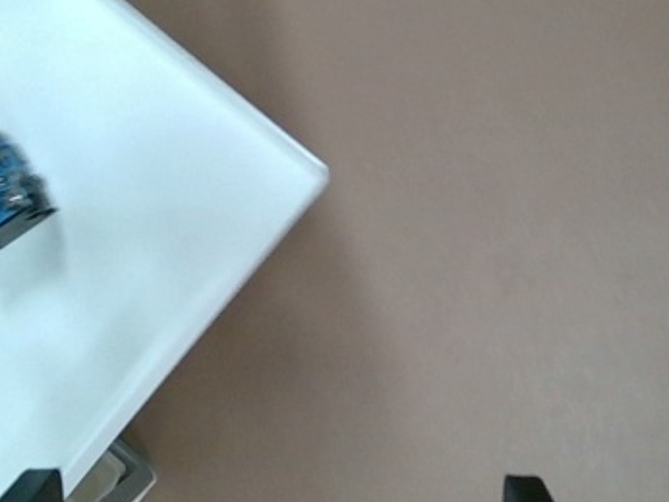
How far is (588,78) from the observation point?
43.4cm

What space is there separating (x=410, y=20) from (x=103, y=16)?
0.656ft

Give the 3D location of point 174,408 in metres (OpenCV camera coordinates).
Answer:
(-0.097, 0.095, 0.459)

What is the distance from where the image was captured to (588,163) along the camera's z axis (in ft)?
1.42

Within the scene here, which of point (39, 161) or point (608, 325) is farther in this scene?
point (608, 325)

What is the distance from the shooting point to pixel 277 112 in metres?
0.45

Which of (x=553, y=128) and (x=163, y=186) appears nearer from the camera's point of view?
(x=163, y=186)

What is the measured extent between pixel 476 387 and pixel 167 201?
0.740 ft

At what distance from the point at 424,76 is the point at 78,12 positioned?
20.9cm

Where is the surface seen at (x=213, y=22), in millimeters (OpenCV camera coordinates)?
(-74, -142, 457)

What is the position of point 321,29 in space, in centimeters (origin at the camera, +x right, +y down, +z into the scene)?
(-0.8, -13.5, 45.0)

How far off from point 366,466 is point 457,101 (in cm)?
22.3

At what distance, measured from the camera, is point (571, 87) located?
17.13 inches

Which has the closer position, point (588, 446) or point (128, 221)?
point (128, 221)

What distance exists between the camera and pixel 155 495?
459 millimetres

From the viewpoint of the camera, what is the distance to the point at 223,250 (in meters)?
0.30

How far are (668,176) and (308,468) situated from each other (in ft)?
0.89

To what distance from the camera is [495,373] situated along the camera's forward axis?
43.9 cm

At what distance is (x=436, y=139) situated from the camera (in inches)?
17.45

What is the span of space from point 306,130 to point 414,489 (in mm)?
223

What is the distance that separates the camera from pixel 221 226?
0.30m
